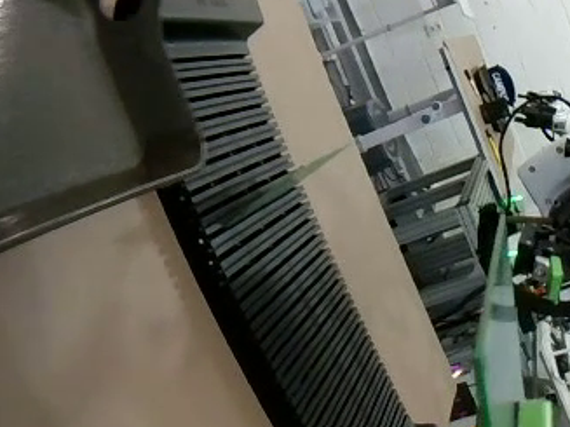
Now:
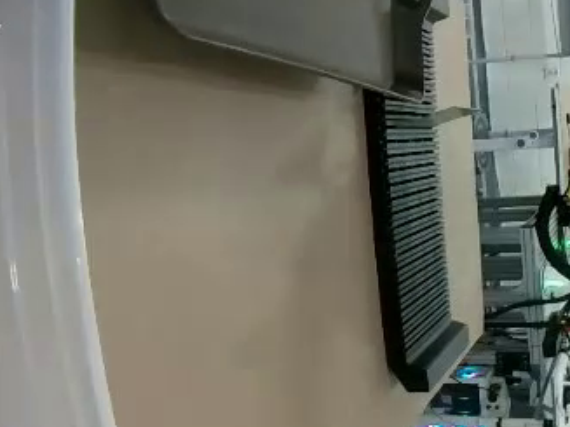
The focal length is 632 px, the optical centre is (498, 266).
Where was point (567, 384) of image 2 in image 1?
[557, 353]
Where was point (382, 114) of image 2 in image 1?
[197, 219]
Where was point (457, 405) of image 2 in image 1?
hidden
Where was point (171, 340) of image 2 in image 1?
out of view
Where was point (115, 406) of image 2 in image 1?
out of view
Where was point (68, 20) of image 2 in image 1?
out of view
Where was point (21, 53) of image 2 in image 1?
out of view
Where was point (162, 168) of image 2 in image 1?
out of view
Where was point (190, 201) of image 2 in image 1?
out of view
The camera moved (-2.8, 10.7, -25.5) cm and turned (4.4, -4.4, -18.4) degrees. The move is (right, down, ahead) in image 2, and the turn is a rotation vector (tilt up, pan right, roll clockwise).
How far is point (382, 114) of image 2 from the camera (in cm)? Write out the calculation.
Same point in image 1: (197, 219)
Lens distortion: too large to triangulate
Depth ≈ 66.5 cm
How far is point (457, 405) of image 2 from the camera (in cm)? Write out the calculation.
Same point in image 1: hidden, so can't triangulate
Depth ≈ 298.2 cm
